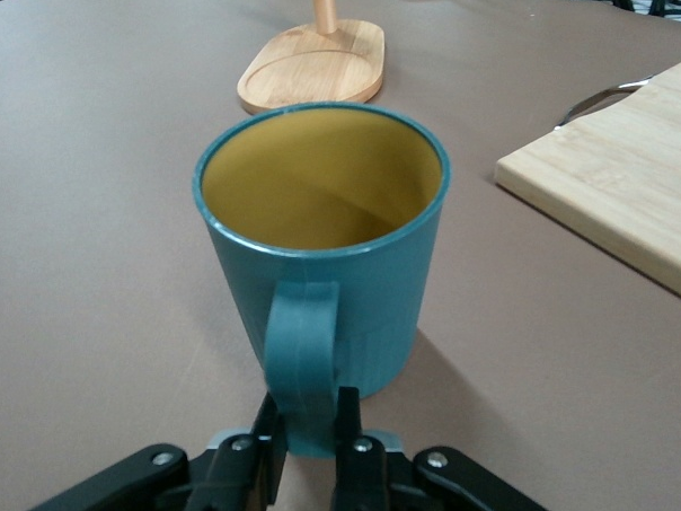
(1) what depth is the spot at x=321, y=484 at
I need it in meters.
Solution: Roughly 0.170 m.
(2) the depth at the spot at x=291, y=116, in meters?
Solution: Roughly 0.170 m.
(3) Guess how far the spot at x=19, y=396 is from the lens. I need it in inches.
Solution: The spot at x=19, y=396 sits about 8.4 in away.
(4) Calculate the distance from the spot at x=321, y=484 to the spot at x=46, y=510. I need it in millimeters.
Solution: roughly 103 mm
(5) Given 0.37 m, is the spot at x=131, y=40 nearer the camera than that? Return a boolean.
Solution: False
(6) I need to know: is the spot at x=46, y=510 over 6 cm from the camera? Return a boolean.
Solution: True
